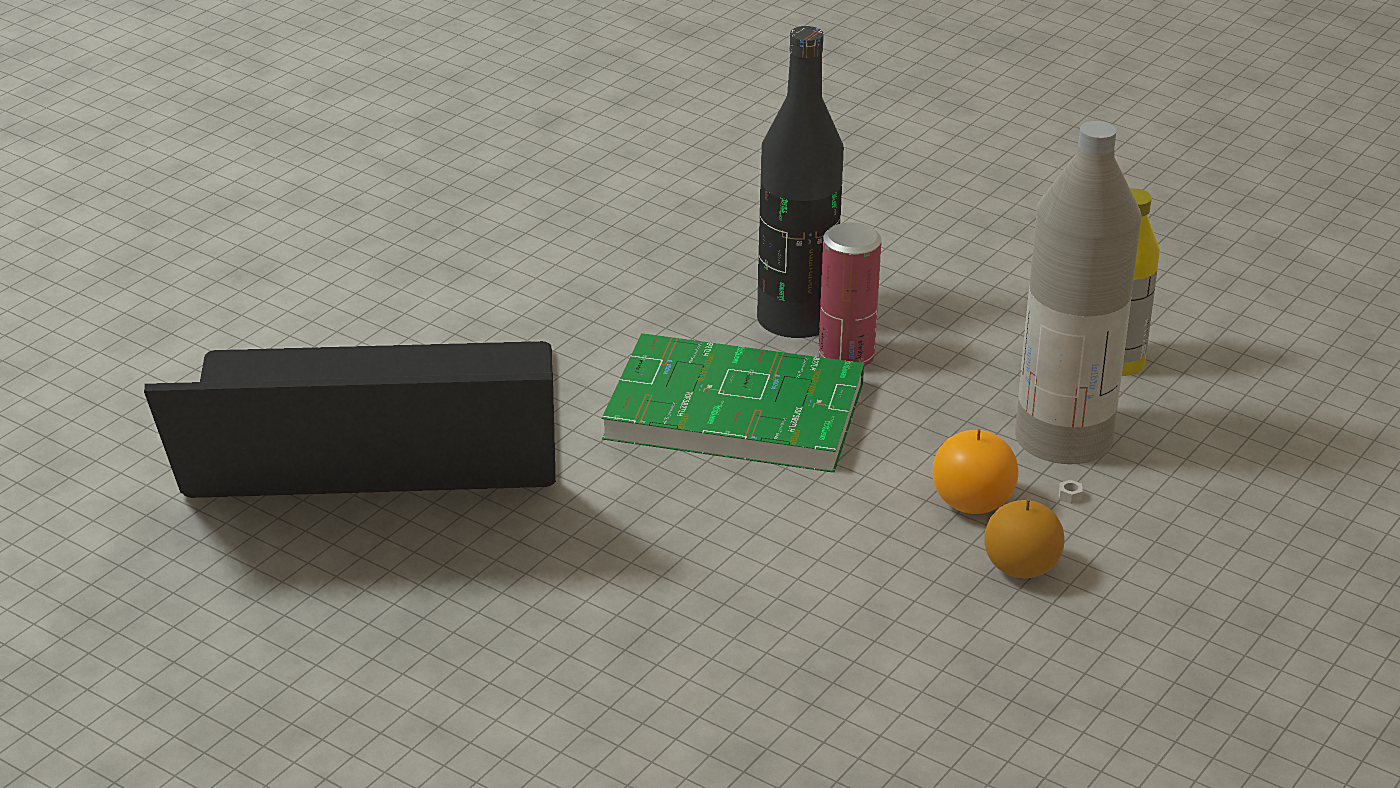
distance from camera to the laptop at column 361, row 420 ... 2.04m.
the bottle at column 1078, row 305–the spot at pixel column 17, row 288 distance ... 1.04m.
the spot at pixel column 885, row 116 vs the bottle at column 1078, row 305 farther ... The spot at pixel column 885, row 116.
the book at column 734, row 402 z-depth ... 2.25m.
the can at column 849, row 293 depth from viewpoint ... 2.28m.
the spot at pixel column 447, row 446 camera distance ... 2.09m.
